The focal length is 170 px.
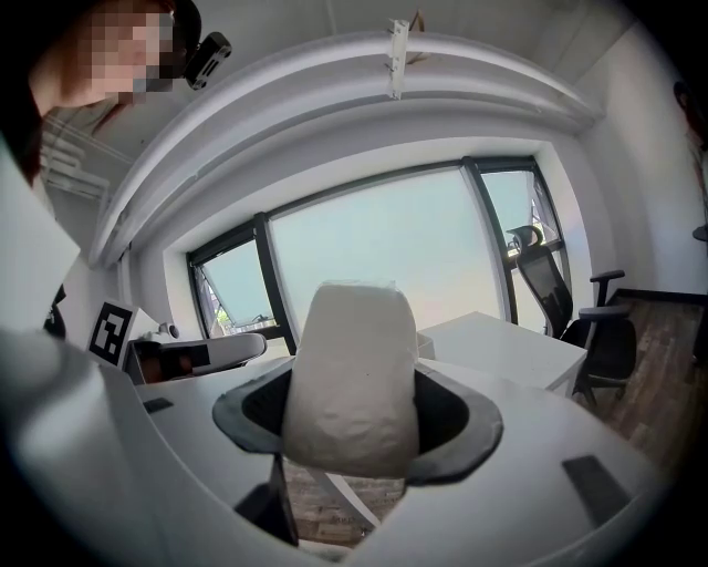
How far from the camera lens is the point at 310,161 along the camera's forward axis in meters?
0.82

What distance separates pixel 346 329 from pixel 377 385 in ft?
0.12

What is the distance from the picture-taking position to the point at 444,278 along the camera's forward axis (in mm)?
1126

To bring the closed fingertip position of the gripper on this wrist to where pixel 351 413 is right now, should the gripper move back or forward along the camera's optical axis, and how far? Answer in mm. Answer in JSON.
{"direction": "back", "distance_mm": 36}

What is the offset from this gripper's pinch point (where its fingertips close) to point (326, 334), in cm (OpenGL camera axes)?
(-0.9, 2.1, 1.4)

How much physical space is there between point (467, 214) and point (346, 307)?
1419 millimetres

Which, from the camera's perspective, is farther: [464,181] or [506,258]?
[464,181]

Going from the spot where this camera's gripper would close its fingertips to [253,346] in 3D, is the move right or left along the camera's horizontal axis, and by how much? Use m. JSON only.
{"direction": "left", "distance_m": 0.096}

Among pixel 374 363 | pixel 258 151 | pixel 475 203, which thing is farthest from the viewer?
pixel 475 203

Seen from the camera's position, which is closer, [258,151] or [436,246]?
[258,151]

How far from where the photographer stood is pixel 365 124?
31.00 inches

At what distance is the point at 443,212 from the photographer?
1116mm

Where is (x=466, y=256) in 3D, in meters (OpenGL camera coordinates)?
(0.825, 0.170, -1.108)

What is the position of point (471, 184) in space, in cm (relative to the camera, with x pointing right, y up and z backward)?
(89.2, 72.6, -102.9)

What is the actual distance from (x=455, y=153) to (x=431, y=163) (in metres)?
0.19

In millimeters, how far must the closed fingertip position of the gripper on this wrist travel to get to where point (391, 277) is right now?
1081

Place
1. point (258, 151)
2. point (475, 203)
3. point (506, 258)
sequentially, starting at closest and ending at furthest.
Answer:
1. point (258, 151)
2. point (506, 258)
3. point (475, 203)

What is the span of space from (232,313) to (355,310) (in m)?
1.90

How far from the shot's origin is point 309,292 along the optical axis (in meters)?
1.20

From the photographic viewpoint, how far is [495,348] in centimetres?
42.8

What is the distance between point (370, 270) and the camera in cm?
116.5

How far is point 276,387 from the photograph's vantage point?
7.4 centimetres

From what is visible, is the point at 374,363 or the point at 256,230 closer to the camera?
the point at 374,363

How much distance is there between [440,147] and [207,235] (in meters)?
1.84

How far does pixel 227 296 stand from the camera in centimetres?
140.5

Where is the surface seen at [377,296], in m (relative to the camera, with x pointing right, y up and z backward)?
(0.014, -0.010, -0.100)

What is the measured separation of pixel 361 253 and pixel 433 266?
20.63 inches
